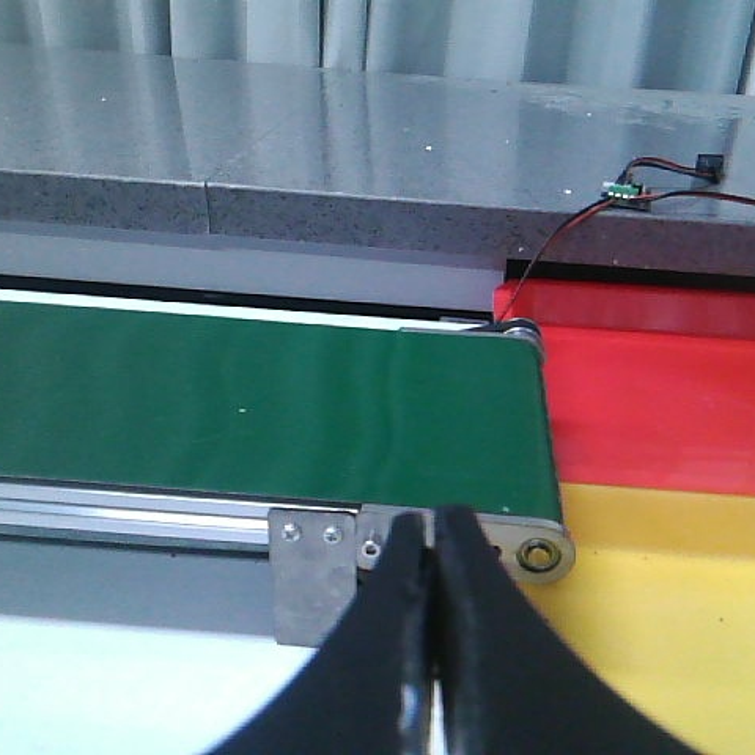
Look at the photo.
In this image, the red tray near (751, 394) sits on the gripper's right.
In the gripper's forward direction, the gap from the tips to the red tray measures 37.5 centimeters.
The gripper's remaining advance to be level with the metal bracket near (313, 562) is 15.2 centimeters.
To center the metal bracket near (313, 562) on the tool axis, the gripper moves 4.7 centimeters left and 10.5 centimeters down.
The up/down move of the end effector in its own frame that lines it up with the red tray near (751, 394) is 13.0 centimeters down.
